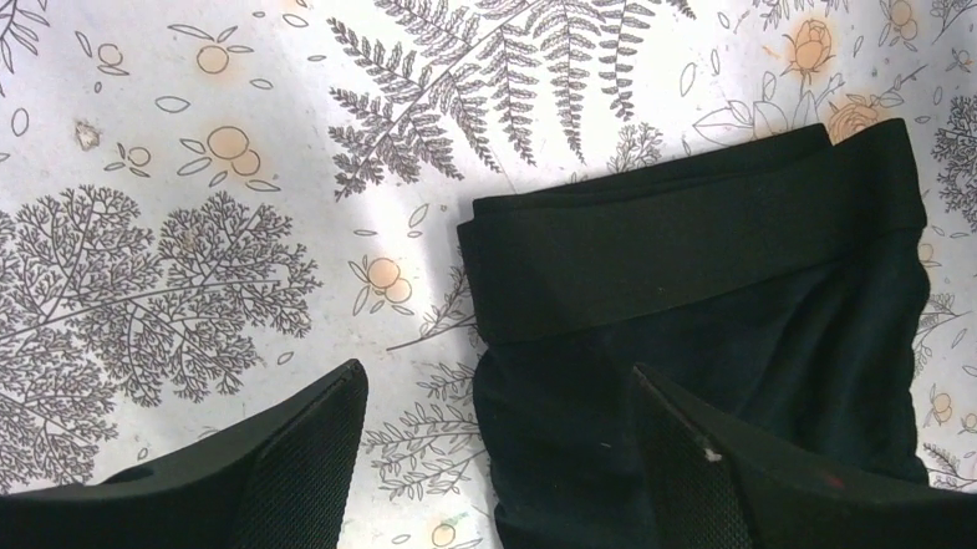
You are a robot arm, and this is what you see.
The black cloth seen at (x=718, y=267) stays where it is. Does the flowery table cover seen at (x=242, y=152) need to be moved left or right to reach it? right
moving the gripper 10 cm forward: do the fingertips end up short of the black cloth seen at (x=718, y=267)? nope
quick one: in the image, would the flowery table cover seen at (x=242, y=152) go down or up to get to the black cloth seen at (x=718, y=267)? down
